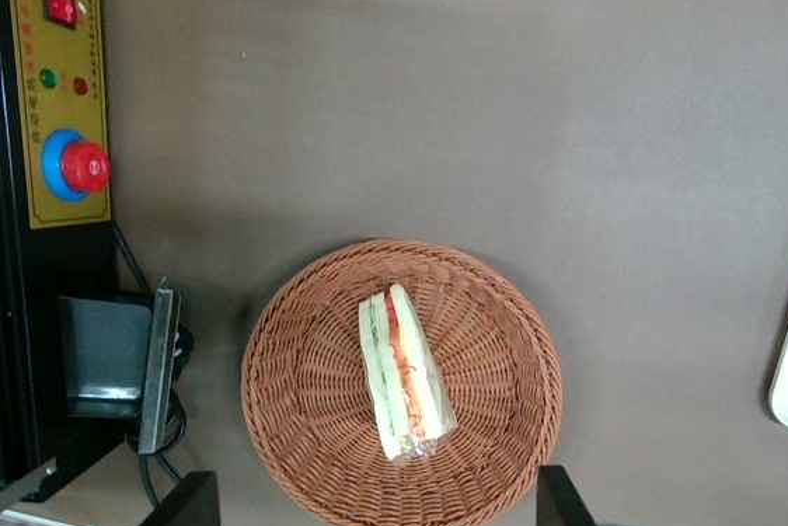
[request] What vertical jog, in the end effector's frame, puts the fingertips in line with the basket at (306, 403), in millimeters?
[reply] Down by 119 millimeters.
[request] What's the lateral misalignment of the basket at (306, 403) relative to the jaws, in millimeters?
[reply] Left by 132 millimeters.
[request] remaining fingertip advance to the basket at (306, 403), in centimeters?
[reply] 36.8 centimeters.
